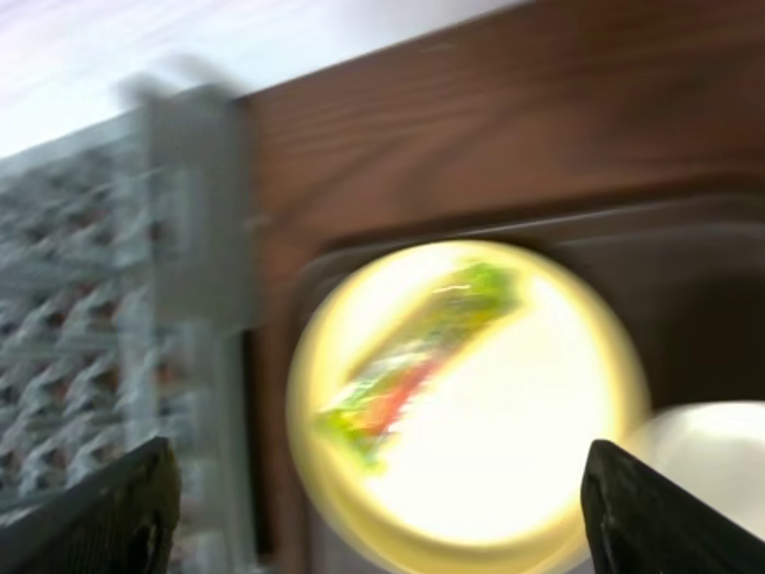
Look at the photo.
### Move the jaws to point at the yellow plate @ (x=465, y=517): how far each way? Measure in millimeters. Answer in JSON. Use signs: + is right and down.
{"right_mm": 50, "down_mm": 167}

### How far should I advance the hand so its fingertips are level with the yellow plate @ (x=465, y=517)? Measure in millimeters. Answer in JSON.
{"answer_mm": 146}

